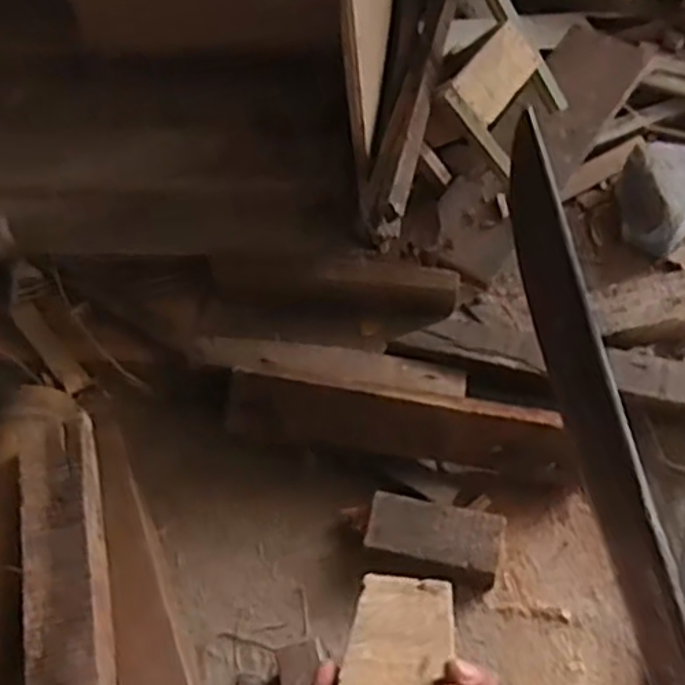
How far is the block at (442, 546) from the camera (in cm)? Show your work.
Endpoints: (366, 527), (501, 554)
Real span ~ 13.4 cm
Apparent span = sqrt((501 - 366)**2 + (554 - 527)**2) = 138 px
Focal length ~ 800 px
Distance from the camera = focal length * real span / apparent span = 800 * 13.4 / 138 = 77.7 cm
